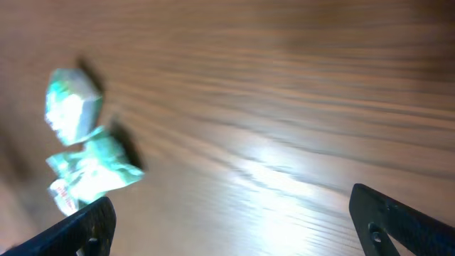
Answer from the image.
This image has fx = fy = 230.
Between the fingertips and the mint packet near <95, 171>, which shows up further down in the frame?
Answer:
The fingertips
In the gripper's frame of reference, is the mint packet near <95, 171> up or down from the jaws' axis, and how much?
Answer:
0.077m down
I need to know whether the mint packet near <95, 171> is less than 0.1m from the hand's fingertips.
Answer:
No
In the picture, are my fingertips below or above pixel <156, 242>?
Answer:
Above
